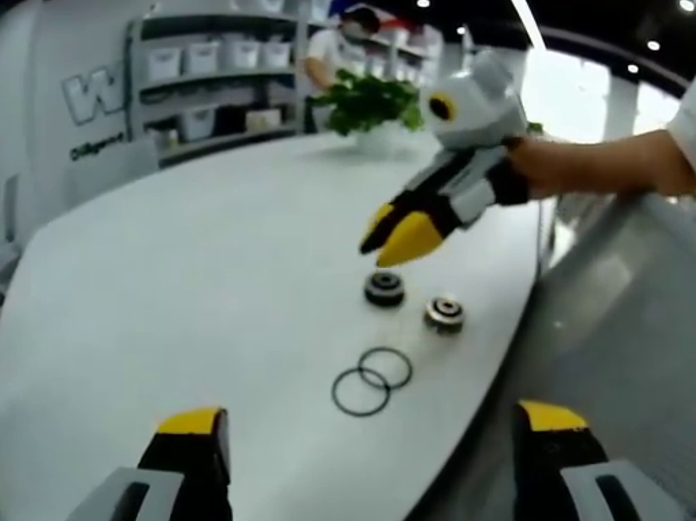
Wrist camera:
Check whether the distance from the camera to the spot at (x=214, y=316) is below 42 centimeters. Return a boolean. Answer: true
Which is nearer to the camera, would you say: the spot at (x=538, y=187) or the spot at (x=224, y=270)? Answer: the spot at (x=538, y=187)
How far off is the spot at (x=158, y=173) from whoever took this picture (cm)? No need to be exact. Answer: approx. 90 centimeters
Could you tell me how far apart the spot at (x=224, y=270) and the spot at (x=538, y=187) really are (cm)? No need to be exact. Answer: approx. 37 centimeters
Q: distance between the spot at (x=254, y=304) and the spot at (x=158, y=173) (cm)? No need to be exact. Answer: approx. 95 centimeters
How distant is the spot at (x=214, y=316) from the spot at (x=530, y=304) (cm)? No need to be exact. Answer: approx. 37 centimeters
